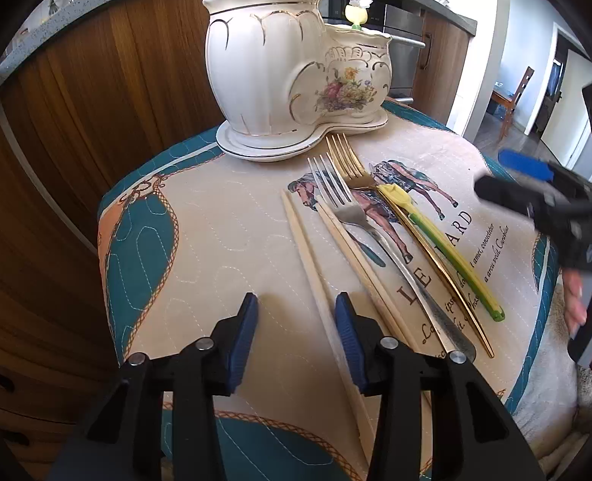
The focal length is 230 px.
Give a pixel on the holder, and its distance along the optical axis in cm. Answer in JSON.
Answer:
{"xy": [298, 70], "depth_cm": 12.3}

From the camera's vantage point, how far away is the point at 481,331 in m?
0.108

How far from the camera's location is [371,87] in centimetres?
16.5

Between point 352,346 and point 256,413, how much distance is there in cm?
6.2

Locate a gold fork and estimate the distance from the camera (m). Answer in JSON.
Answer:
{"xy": [349, 161], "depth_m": 0.196}

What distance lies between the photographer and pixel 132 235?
151 mm

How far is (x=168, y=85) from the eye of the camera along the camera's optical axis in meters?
0.301

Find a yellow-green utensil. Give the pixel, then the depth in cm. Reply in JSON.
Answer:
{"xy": [442, 245], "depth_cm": 14.5}

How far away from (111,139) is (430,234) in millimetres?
500

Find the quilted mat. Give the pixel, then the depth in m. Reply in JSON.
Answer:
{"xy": [207, 237], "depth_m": 0.154}

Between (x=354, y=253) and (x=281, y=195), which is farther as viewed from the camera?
(x=281, y=195)

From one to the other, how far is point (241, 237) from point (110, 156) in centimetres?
39.4

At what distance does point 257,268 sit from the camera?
0.464ft

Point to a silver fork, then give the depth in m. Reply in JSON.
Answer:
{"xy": [357, 218], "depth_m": 0.163}

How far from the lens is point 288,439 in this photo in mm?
84

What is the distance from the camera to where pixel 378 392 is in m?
0.064

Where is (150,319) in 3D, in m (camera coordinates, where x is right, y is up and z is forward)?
(-0.089, -0.048, 0.117)

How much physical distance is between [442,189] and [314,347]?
0.178 metres

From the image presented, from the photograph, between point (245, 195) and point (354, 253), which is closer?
point (354, 253)

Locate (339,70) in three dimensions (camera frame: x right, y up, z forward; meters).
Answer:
(0.035, 0.135, 0.147)

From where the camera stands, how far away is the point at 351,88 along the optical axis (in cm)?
16.4

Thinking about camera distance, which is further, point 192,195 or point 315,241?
point 192,195
